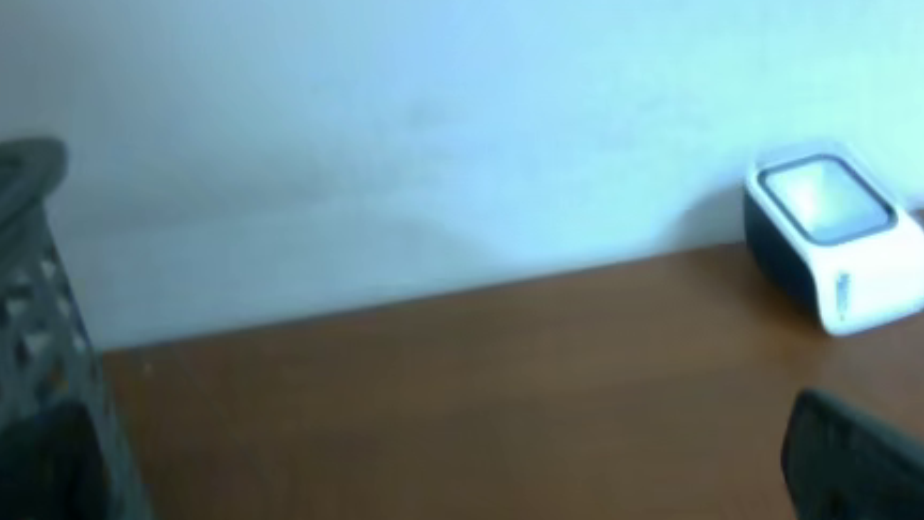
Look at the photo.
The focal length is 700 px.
the white barcode scanner camera range (cm): 49.1
the white barcode scanner span across (cm): 10.3
